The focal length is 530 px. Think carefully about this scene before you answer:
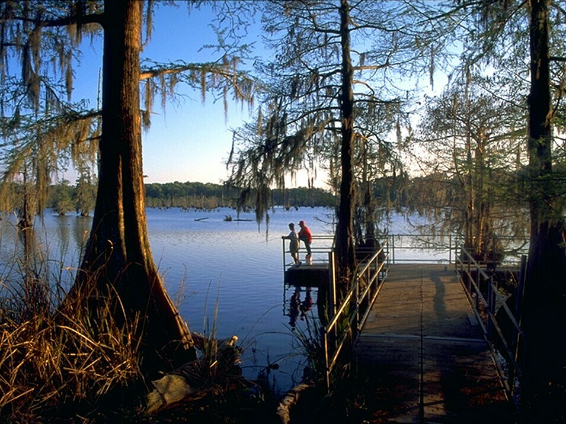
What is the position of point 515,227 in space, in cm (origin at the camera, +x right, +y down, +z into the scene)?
(590, 40, 1353)

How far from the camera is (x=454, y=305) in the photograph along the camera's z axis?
10031 mm

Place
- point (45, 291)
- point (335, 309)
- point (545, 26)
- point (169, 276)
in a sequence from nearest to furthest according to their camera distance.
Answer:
point (45, 291) → point (335, 309) → point (545, 26) → point (169, 276)

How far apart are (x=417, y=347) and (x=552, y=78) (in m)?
4.99

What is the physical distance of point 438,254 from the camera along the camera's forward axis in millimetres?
26812

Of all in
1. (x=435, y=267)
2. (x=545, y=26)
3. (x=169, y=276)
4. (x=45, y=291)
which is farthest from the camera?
(x=169, y=276)

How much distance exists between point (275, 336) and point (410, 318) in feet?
12.5

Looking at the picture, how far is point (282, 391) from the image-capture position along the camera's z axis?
7.69 metres

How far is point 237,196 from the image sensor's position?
12914 millimetres

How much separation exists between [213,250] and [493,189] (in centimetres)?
2614

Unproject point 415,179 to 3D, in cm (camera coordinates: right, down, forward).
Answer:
(568, -141, 2289)

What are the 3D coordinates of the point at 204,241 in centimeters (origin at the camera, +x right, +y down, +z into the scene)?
(-585, 219, 3981)

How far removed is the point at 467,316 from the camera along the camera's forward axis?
9008 mm

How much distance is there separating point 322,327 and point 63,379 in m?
2.59

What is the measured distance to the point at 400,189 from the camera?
53.2ft

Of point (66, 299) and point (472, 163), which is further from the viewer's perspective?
point (472, 163)

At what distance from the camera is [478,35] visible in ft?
25.8

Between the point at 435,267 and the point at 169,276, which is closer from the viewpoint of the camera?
the point at 435,267

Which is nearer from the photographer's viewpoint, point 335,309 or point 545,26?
point 335,309

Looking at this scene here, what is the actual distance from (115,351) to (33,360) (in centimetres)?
75

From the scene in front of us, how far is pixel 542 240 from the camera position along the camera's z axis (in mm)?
8562

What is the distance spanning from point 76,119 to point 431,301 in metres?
7.27

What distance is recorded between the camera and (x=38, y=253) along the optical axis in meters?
5.57
